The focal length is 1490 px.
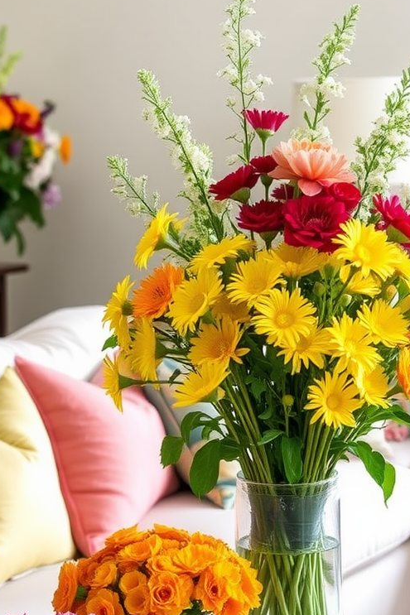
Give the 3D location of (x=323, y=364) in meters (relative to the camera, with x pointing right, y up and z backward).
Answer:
(0.12, -0.06, -1.52)

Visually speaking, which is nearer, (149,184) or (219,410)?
(219,410)

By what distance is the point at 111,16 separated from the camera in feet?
18.3

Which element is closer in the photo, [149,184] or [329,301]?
[329,301]

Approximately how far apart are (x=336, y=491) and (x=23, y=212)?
3942 millimetres

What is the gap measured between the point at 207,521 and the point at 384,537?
51cm

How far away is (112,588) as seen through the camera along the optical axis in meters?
1.56

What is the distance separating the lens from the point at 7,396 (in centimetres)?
299

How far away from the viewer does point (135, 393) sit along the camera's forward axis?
133 inches

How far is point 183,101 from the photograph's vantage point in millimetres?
5413

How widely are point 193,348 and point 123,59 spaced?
13.6 feet

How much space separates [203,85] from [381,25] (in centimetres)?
72

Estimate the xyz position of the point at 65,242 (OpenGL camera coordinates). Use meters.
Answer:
(-0.54, 0.25, -5.82)

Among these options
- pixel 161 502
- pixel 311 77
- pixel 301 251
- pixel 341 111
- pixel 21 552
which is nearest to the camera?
pixel 301 251

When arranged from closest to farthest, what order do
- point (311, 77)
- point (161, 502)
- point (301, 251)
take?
1. point (301, 251)
2. point (161, 502)
3. point (311, 77)

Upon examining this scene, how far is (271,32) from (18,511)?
2.83 metres

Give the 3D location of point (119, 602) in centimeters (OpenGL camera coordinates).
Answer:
(-9, -30, -153)

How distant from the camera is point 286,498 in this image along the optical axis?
1.61 metres

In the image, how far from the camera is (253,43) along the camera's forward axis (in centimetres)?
157

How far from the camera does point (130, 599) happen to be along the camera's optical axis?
59.9 inches

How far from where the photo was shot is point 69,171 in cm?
576

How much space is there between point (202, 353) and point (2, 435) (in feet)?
4.63

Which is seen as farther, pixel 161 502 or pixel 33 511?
pixel 161 502
